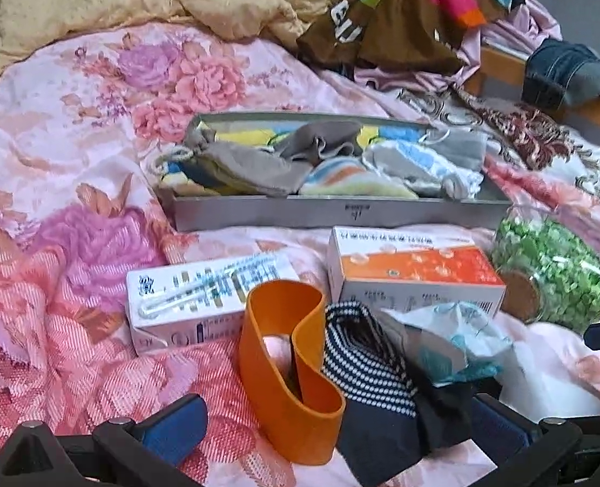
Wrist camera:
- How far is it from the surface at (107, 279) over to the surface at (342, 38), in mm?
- 713 mm.
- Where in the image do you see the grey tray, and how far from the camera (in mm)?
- (332, 211), 376 mm
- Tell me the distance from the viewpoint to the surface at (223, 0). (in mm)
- 683 mm.
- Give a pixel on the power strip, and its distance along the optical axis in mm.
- Not visible.
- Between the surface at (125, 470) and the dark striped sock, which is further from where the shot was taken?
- The dark striped sock.
